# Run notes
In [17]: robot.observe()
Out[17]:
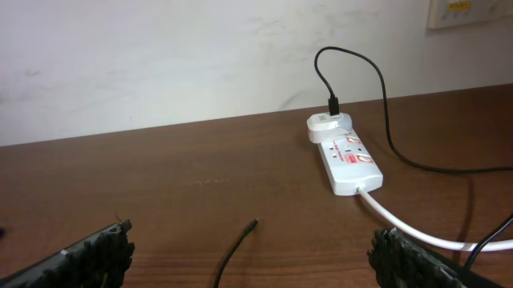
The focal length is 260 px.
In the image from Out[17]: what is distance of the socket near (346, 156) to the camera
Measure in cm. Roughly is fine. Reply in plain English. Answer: The depth of the socket near (346, 156) is 38cm.
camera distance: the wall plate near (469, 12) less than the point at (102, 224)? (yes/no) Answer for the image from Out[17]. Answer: No.
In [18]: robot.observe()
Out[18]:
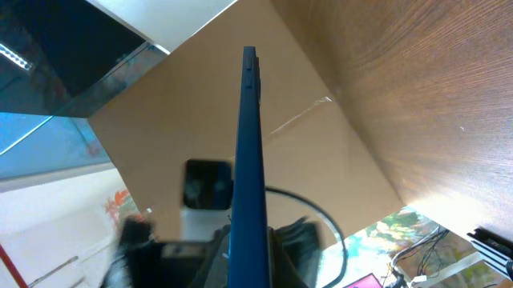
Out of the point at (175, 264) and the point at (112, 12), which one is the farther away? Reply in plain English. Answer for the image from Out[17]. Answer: Between the point at (175, 264) and the point at (112, 12), the greater distance from the camera belongs to the point at (112, 12).
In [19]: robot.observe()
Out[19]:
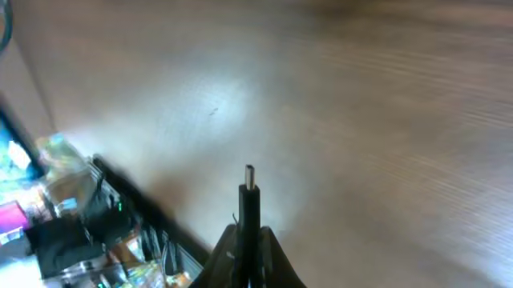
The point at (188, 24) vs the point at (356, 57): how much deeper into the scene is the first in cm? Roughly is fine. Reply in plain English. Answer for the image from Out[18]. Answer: The range offset of the point at (188, 24) beyond the point at (356, 57) is 33cm.
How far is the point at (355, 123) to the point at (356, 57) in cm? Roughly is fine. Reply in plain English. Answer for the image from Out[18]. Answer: Measured point to point, the point at (355, 123) and the point at (356, 57) are 30cm apart.
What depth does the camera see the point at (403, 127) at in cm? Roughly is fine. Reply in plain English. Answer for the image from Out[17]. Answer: The distance from the camera to the point at (403, 127) comes out to 48cm.
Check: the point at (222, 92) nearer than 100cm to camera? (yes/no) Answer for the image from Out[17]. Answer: Yes.
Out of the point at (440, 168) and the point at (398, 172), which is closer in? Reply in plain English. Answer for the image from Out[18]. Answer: In the comparison between the point at (440, 168) and the point at (398, 172), the closer to the camera is the point at (440, 168).
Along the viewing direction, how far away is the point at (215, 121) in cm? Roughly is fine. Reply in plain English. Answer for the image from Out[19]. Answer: The camera is separated from the point at (215, 121) by 25cm.
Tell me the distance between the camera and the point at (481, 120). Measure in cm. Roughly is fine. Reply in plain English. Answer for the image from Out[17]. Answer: From where the picture was taken, the point at (481, 120) is about 46cm away.
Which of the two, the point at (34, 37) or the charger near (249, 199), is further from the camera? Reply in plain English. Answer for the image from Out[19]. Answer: For the point at (34, 37) versus the charger near (249, 199), the deeper object is the point at (34, 37).
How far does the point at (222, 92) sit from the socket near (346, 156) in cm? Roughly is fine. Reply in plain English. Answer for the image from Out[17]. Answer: Going straight from the socket near (346, 156) to the point at (222, 92) covers 34cm.
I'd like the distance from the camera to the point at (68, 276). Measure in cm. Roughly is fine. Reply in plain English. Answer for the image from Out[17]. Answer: The z-distance from the camera to the point at (68, 276) is 7cm.
